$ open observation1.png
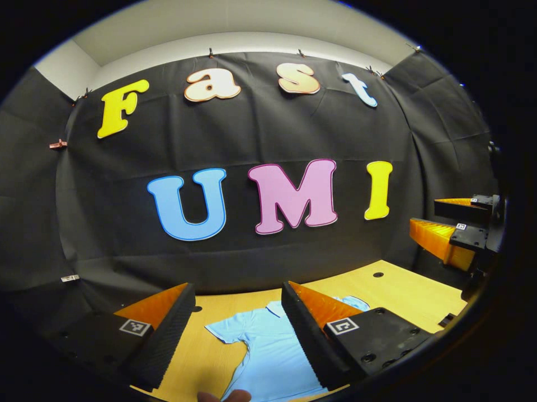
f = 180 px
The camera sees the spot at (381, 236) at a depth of 811 mm.
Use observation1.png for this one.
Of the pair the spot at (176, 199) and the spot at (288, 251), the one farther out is the spot at (288, 251).
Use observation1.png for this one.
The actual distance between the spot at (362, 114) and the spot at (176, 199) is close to 993 mm.
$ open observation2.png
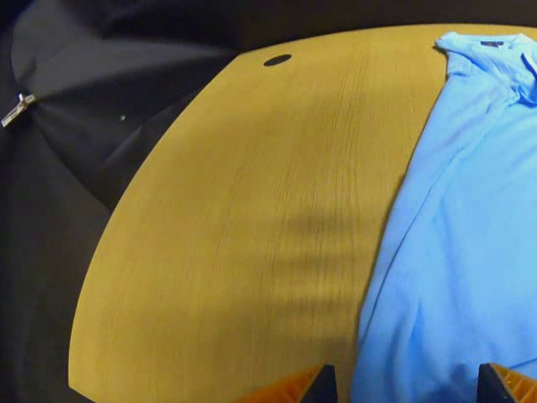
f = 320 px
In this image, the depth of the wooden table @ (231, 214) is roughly 284 mm.
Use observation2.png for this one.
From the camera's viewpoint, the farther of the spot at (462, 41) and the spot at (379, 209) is the spot at (462, 41).
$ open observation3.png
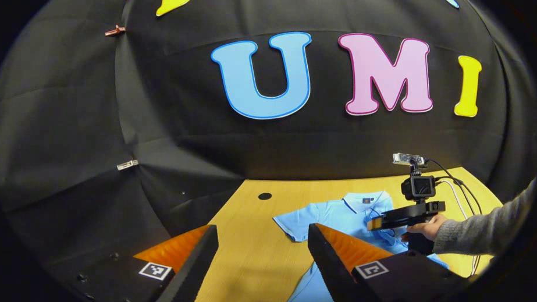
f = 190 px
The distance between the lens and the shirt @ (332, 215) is 547 mm.
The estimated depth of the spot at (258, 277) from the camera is 336 mm.
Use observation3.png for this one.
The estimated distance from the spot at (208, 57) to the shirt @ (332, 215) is 751 mm.
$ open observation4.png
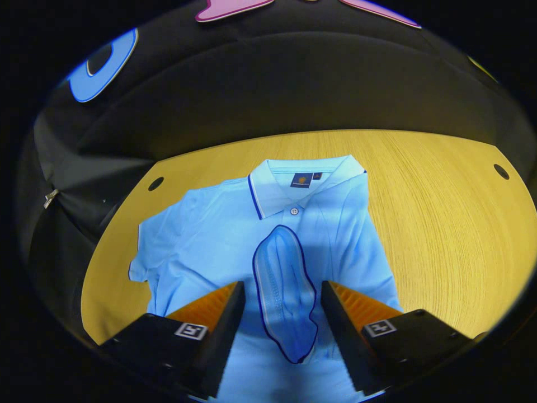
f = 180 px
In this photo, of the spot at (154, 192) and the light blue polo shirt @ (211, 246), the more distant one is the spot at (154, 192).
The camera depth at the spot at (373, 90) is 223 mm.
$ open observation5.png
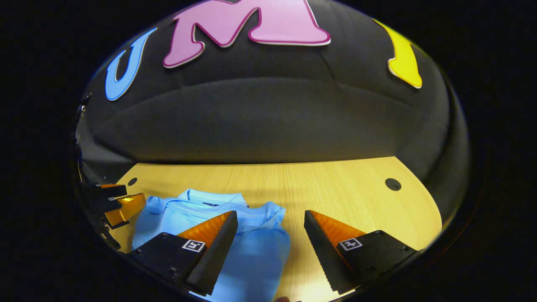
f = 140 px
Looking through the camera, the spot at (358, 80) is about 193 mm away.
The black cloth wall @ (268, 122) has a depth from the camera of 280 mm.
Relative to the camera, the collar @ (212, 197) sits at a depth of 263 mm.
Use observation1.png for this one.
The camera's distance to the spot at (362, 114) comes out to 735 mm.
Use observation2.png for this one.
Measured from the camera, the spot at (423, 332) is 144 mm away.
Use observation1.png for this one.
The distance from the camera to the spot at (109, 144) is 518 mm.
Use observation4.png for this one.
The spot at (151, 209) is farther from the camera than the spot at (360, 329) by 259 mm.
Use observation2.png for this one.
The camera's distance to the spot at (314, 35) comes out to 615 mm.
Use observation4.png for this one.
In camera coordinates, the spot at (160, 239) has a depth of 244 mm.
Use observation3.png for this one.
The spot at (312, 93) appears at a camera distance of 584 mm.
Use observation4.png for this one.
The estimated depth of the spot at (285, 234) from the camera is 195 mm.
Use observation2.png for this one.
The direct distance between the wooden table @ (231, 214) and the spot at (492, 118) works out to 262 mm.
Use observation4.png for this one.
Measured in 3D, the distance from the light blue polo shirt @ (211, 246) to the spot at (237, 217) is 58 mm.
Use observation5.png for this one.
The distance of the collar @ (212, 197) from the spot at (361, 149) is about 412 mm.
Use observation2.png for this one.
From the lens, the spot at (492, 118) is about 232 mm away.
